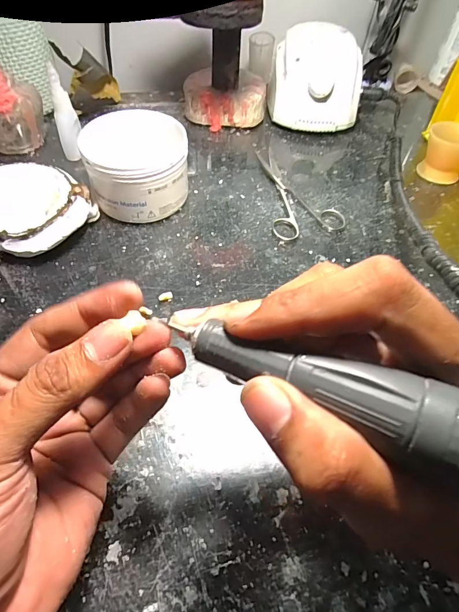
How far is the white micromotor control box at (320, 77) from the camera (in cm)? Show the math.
Edges: (315, 21), (315, 132)
True span across the line of sight: about 13.5 cm
Span in pixels = 132 - 21 = 111 px
Focal length: about 380 px
Distance = focal length * true span / span in pixels = 380 * 13.5 / 111 = 46.2 cm
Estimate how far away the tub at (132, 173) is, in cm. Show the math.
Edges: (132, 109), (132, 223)
True span across the line of sight: about 10.5 cm
Span in pixels = 223 - 109 = 114 px
Distance = focal length * true span / span in pixels = 380 * 10.5 / 114 = 35.0 cm
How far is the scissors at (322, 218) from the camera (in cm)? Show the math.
Edges: (255, 153), (345, 226)
True span across the line of sight: about 11.9 cm
Span in pixels = sqrt((345 - 255)^2 + (226 - 153)^2) = 116 px
Distance = focal length * true span / span in pixels = 380 * 11.9 / 116 = 39.0 cm
